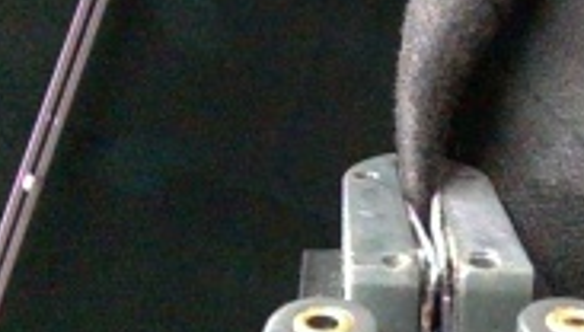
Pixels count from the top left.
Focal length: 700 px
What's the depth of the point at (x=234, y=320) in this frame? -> The z-distance from the camera to the point at (x=234, y=320) is 131.9 centimeters.
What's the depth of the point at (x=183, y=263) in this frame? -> The z-distance from the camera to the point at (x=183, y=263) is 127.1 centimeters.
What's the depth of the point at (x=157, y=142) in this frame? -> The z-distance from the camera to the point at (x=157, y=142) is 121.7 centimeters.
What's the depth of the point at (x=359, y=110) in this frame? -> The z-distance from the camera to the point at (x=359, y=110) is 129.8 centimeters.
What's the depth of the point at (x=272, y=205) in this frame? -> The z-distance from the camera to the point at (x=272, y=205) is 129.2 centimeters.
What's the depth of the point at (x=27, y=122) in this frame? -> The z-distance from the camera to the point at (x=27, y=122) is 115.3 centimeters.
